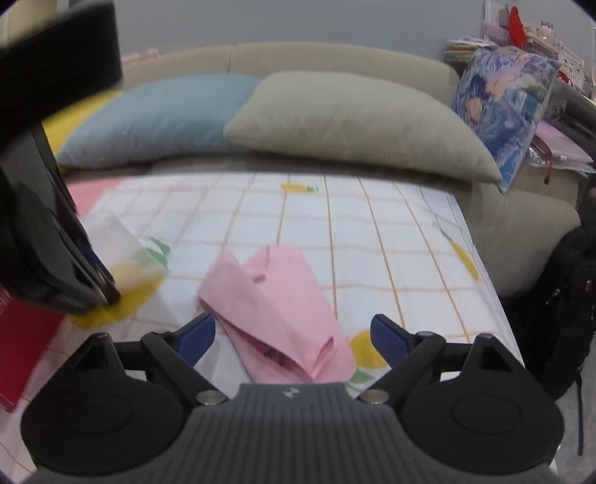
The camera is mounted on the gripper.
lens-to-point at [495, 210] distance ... 16.8 in
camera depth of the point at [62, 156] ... 15.9 in
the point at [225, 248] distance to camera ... 9.6 in
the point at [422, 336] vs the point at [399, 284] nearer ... the point at [422, 336]
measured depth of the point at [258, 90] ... 17.5 in
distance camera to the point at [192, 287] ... 8.0 in
